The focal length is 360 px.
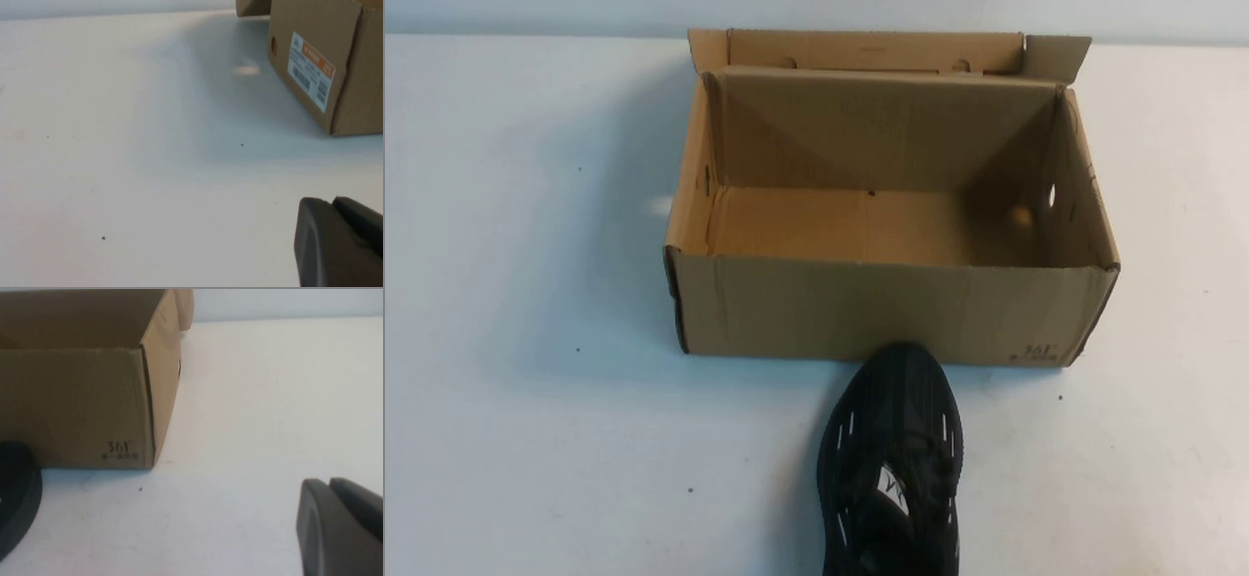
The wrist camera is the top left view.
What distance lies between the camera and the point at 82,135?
0.423 m

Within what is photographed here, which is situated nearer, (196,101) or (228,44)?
(196,101)

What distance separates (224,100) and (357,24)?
0.183 m

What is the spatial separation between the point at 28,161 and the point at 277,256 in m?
0.269

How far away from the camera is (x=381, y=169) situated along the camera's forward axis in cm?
35.9

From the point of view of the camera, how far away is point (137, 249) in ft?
0.964

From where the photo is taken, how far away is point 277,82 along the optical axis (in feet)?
1.643

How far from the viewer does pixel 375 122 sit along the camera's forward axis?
0.394m

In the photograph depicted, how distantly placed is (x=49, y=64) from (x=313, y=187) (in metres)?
0.440

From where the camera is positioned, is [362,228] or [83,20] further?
[83,20]

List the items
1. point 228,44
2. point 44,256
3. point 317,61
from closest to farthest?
1. point 44,256
2. point 317,61
3. point 228,44

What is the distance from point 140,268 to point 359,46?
0.912 ft

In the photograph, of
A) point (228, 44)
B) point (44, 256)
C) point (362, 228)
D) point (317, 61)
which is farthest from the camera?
point (228, 44)

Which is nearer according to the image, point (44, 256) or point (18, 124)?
point (44, 256)

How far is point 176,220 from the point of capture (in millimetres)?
316

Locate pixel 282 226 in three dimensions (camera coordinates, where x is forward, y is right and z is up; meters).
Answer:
(0.307, 0.078, -0.063)

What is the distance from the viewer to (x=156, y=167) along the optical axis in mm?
373

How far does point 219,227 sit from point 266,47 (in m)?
0.376

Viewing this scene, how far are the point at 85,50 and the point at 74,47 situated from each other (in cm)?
2.3

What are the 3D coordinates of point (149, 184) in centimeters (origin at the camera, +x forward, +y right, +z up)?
(35.3, -3.9, -3.2)

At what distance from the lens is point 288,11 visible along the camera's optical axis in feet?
1.479

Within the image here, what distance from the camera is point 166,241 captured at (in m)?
0.298

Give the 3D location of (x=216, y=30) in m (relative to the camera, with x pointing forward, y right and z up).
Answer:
(0.653, 0.048, 0.217)
